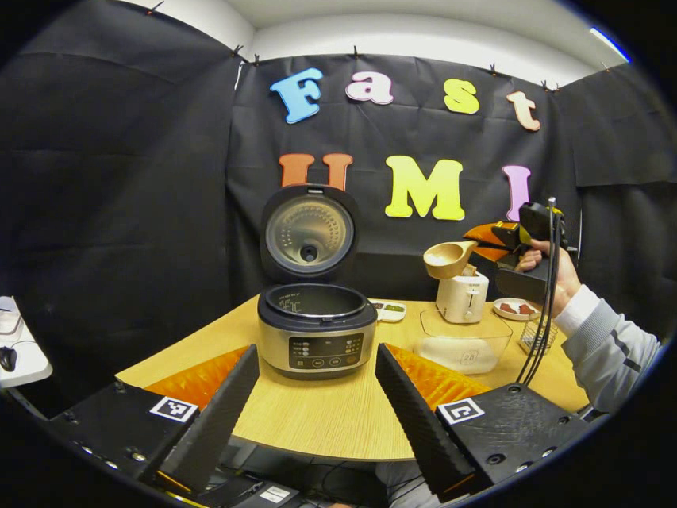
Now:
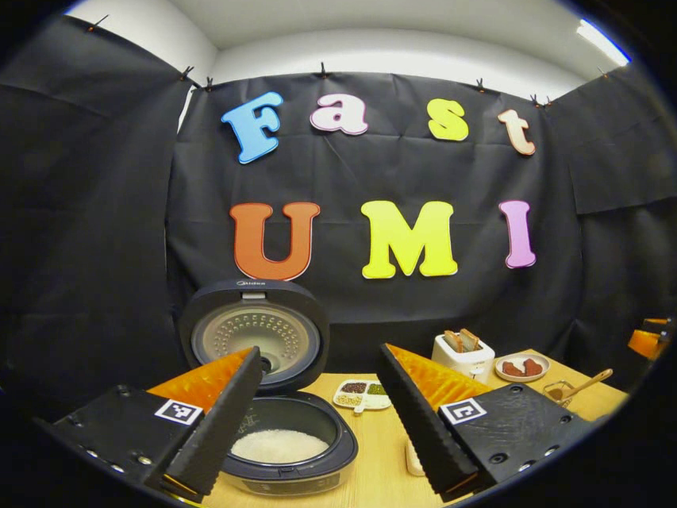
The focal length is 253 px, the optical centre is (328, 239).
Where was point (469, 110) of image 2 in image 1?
[480, 90]
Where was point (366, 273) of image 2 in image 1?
[388, 211]
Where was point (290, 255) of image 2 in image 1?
hidden
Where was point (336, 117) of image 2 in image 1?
[367, 90]
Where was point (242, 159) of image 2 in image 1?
[289, 120]
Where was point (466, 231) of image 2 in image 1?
[473, 186]
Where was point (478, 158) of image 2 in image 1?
[487, 129]
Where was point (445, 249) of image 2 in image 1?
[454, 199]
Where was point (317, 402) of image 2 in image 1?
[348, 288]
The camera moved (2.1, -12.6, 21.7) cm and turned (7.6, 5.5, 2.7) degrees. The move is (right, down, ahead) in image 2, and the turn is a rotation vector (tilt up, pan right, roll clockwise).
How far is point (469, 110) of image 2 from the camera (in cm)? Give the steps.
In image 1: (480, 90)
Lens distortion: too large to triangulate
Estimated depth ≈ 91.4 cm
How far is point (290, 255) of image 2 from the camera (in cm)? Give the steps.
In image 1: hidden, so can't triangulate
Estimated depth ≈ 84.3 cm
